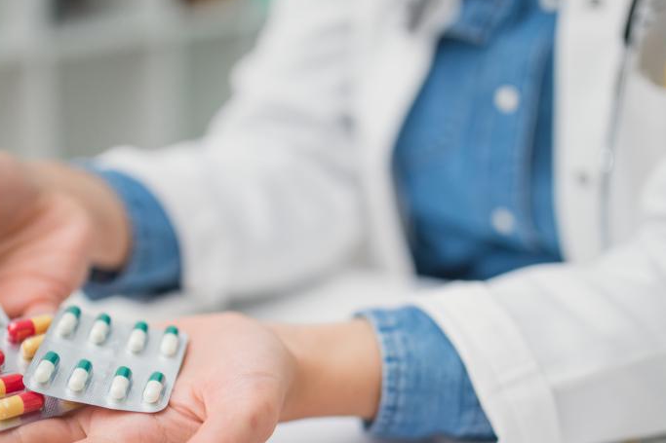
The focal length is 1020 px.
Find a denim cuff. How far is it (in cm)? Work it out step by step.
Location: (422, 381)
Endpoints: (385, 309), (452, 436)
Size in pixels = √((452 − 385)² + (436 − 309)²) = 144 px
Actual size ≈ 6.6 cm
Distance from the camera = focal length × actual size / size in pixels = 1020 × 6.6 / 144 = 46.8 cm
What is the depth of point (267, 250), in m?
0.692
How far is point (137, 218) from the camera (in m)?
0.625
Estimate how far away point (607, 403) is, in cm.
47.0
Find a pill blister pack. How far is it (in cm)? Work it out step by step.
Location: (108, 361)
Endpoints: (33, 359), (178, 366)
Size in pixels = √((178 − 33)² + (366 − 359)²) = 145 px
Actual size ≈ 6.2 cm
Distance from the camera = focal length × actual size / size in pixels = 1020 × 6.2 / 145 = 43.6 cm
